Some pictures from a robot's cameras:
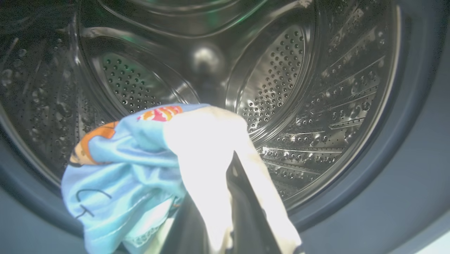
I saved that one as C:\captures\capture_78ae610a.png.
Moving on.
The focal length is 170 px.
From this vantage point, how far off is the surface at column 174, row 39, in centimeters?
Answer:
34.0
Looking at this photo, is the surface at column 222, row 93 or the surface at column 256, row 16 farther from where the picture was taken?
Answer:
surface at column 222, row 93
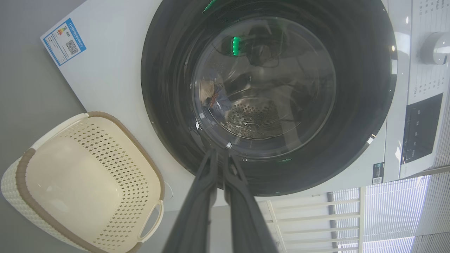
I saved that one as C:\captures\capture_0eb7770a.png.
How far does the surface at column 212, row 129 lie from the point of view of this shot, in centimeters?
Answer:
43.6
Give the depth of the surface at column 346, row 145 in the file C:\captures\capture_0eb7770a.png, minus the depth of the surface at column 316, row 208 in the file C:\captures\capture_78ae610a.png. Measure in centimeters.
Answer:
17.1
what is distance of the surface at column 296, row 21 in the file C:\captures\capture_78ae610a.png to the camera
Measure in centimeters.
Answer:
35.1
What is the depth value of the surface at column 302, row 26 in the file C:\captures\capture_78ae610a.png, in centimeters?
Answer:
35.6
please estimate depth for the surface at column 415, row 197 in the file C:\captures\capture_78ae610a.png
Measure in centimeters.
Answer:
11.5
